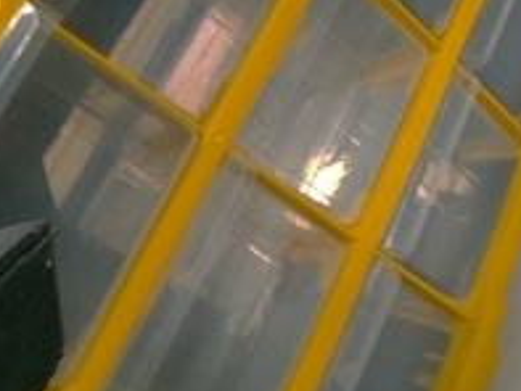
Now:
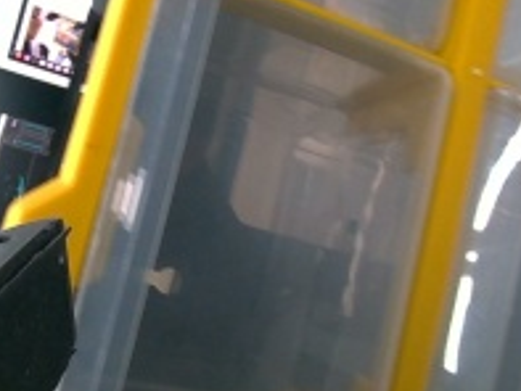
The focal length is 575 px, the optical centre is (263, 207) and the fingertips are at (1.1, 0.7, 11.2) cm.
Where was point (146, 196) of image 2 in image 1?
out of view
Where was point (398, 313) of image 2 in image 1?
[114, 285]
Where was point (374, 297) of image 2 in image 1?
[104, 274]
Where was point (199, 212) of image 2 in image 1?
out of view
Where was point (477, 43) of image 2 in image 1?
[225, 122]
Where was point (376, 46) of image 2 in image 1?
[154, 104]
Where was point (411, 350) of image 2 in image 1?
[117, 320]
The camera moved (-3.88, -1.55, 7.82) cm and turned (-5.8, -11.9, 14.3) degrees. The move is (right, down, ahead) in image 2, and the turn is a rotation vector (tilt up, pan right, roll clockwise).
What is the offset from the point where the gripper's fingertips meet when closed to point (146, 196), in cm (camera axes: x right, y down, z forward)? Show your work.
In image 1: out of view, so can't triangulate
Depth ≈ 12.5 cm
Right of the camera = (x - centre x) · depth / focal length = (146 - 263) · 12.5 / 575 = -2.5 cm
Down from the camera = (y - centre y) · depth / focal length = (196 - 207) · 12.5 / 575 = -0.2 cm
From the fingertips = (right, down, depth) - fingertips = (-2.5, -0.2, 12.5) - (1.1, 0.7, 11.2) = (-3.6, -0.9, 1.3) cm
Would closing now pinch that exact spot? maybe
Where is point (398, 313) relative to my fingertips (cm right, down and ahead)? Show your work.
In image 1: (114, 285)
Lens distortion: small
Corrected for the turn = (114, 285) rotated by (5.8, 11.9, -14.3) degrees = (252, 244)
Disparity in x = 252 - 398 = -146 px
Pixels from centre = 252 - 263 = -11 px
Depth = (focal length · move right - pixels from centre · move ahead) / disparity = (575 · (-3.88) - (-11) · 7.82) / (-146) = (-2231 - (-86.02)) / (-146) = -2144.98 / (-146) = 14.7 cm
Right of the camera = (x - centre x) · depth / focal length = (398 - 263) · 14.7 / 575 = 3.5 cm
Down from the camera = (y - centre y) · depth / focal length = (313 - 207) · 14.7 / 575 = 2.7 cm
From the fingertips = (right, down, depth) - fingertips = (3.5, 2.7, 14.7) - (1.1, 0.7, 11.2) = (2.4, 2.0, 3.5) cm
Would closing now pinch that exact spot? no
